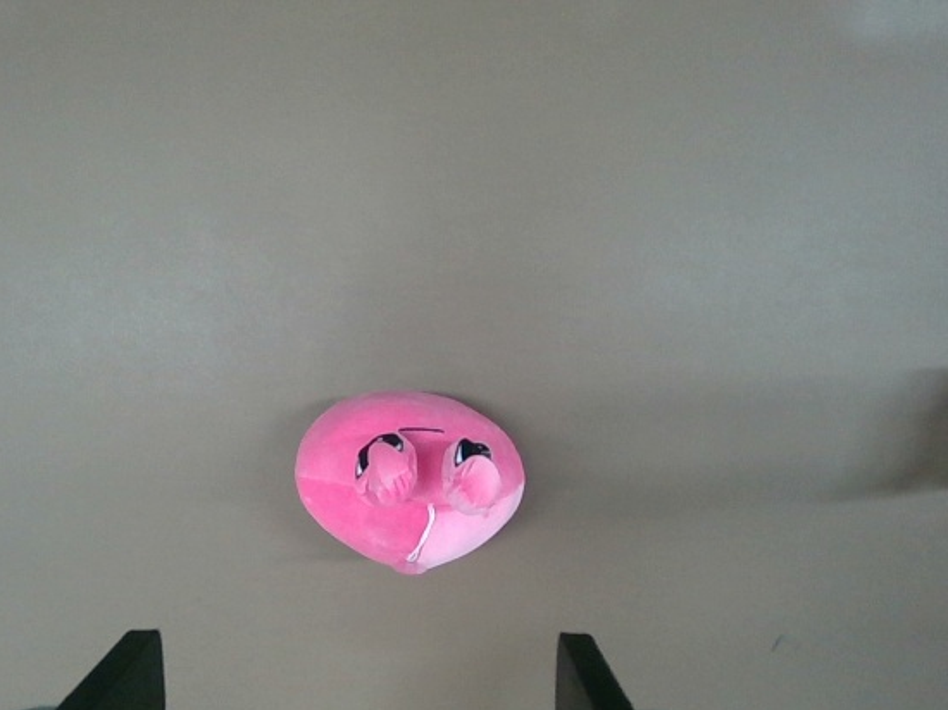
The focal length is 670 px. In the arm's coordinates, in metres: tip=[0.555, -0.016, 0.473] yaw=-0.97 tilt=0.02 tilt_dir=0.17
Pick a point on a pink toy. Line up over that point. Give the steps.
Pink toy: at (414, 478)
Spot straight below the gripper: (383, 483)
Error right in the image ≈ 0.021 m
Error up in the image ≈ 0.001 m
Image right, in the arm's axes = (cos(yaw), sin(yaw)) = (cos(-0.97), sin(-0.97)) = (0.565, -0.825)
Image up, in the arm's axes = (-sin(yaw), cos(yaw)) = (0.825, 0.565)
Move = error right × image right + error up × image up = 0.021 × (0.565, -0.825) + 0.001 × (0.825, 0.565) = (0.013, -0.017) m
Goal = tip + move = (0.555, -0.016) + (0.013, -0.017) = (0.568, -0.033) m
Length of the move = √(0.013² + (-0.017)²) = 0.021 m
Lined up before the move (within 0.02 m)? 0.021 ≥ 0.02, so no
